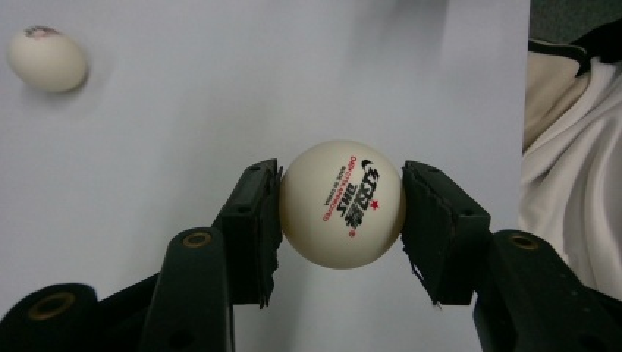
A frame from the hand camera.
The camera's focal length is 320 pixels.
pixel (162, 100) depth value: 22.4 centimetres
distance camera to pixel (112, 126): 21.9 centimetres
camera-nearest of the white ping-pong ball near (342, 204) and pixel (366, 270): the white ping-pong ball near (342, 204)
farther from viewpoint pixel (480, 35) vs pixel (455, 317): pixel (480, 35)
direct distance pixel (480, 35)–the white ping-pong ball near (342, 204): 23.3 centimetres
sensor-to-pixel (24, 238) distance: 19.9 centimetres
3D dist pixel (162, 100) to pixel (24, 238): 12.2 centimetres
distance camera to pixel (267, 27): 24.0 centimetres
